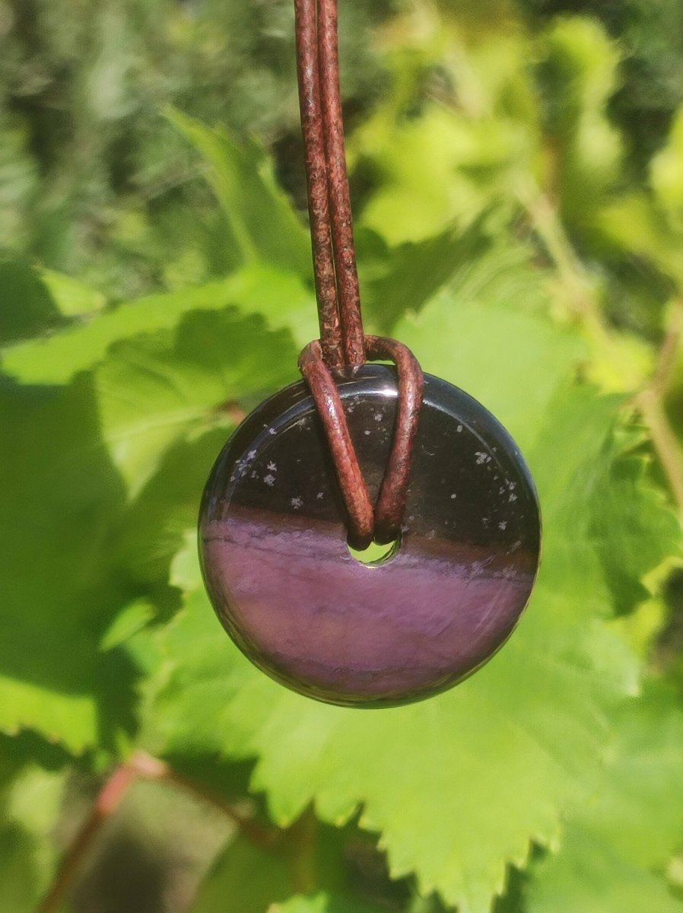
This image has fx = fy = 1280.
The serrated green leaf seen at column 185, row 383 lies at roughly 16.6 centimeters from the camera.
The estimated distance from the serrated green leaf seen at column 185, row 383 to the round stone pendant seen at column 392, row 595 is 5.5 centimeters.
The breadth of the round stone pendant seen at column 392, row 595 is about 3.3 centimeters.
